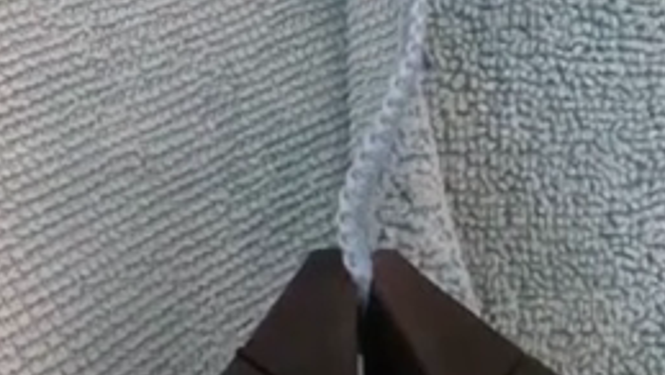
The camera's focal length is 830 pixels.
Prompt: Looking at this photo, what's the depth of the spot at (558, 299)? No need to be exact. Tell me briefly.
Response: In camera coordinates, the spot at (558, 299) has a depth of 15cm.

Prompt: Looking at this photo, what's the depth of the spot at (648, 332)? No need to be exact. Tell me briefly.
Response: In camera coordinates, the spot at (648, 332) has a depth of 16cm.

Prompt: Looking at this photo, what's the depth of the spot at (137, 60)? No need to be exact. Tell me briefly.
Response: In camera coordinates, the spot at (137, 60) has a depth of 13cm.

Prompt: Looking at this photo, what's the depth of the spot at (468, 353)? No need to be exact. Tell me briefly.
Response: In camera coordinates, the spot at (468, 353) has a depth of 8cm.

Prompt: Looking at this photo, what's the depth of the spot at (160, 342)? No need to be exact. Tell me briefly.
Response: In camera coordinates, the spot at (160, 342) has a depth of 13cm.

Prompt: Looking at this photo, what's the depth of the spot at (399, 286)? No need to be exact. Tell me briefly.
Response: In camera coordinates, the spot at (399, 286) has a depth of 9cm.

